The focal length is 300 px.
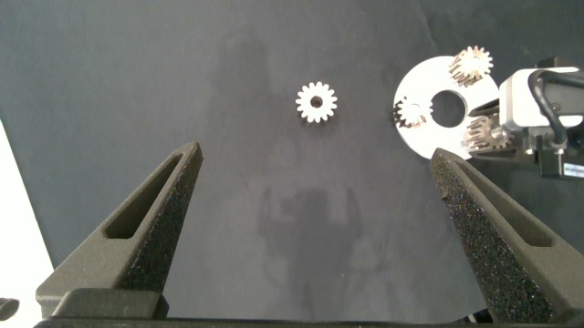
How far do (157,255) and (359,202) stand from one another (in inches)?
13.03

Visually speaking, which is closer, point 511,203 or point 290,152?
point 511,203

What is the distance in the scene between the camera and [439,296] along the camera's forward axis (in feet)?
1.253

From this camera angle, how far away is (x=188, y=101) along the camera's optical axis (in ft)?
1.292

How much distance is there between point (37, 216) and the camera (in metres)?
0.384

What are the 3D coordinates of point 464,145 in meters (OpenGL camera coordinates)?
(0.227, 0.024, -0.386)

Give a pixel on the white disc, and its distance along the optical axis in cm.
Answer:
(420, 87), 39.2 cm

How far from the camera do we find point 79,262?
6.8 cm

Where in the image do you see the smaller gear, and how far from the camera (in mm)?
[318, 101], 391 mm

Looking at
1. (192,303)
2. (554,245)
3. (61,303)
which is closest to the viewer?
(61,303)

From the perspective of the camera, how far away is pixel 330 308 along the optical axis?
1.248ft

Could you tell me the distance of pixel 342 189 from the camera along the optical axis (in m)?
0.389

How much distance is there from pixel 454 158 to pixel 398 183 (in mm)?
286

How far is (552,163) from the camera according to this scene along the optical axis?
0.243m

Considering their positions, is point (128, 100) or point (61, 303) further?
point (128, 100)

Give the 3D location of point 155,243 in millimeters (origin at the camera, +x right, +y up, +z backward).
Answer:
(-38, -22, -82)

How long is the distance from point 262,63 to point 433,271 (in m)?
0.356

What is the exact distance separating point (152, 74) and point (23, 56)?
0.178m

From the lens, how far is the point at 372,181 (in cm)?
39.0
